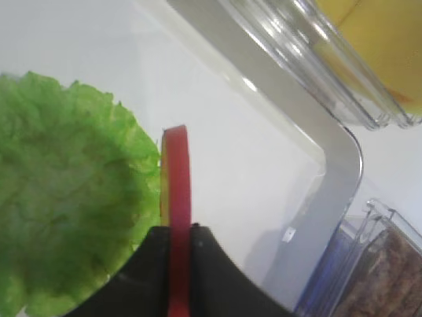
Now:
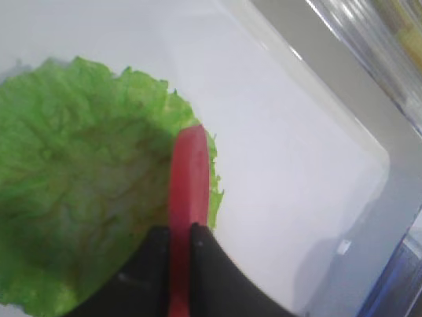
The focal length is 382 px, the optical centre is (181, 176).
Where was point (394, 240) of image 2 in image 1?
[332, 226]
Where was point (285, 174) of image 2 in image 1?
[230, 173]
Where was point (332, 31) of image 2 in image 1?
[260, 44]
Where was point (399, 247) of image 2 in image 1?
[337, 231]
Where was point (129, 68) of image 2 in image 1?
[77, 81]
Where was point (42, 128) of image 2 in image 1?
out of view
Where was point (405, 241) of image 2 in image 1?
[341, 226]
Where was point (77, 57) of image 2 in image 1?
[29, 72]
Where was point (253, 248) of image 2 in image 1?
hidden
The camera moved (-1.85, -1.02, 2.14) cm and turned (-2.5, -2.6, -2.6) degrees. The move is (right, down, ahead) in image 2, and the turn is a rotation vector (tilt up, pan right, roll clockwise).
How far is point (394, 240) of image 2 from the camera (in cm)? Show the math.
Match in image 1: (332, 226)
Lens distortion: small
With the camera's turn undone = (332, 226) rotated by (2.5, 2.6, 2.6) degrees = (349, 217)
Parallax in x = 349 - 394 = -45 px
Pixels from centre = 349 - 181 = 168 px
Depth = (focal length · move right - pixels from centre · move ahead) / parallax = (382 · (-1.85) - 168 · 2.14) / (-45) = (-706.7 - 359.52) / (-45) = -1066.22 / (-45) = 23.7 cm
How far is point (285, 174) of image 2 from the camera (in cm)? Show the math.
Match in image 1: (230, 173)
Lens distortion: small
With the camera's turn undone = (230, 173) rotated by (2.5, 2.6, 2.6) degrees = (248, 159)
Parallax in x = 248 - 285 = -37 px
Pixels from centre = 248 - 181 = 67 px
Depth = (focal length · move right - pixels from centre · move ahead) / parallax = (382 · (-1.85) - 67 · 2.14) / (-37) = (-706.7 - 143.38) / (-37) = -850.08 / (-37) = 23.0 cm
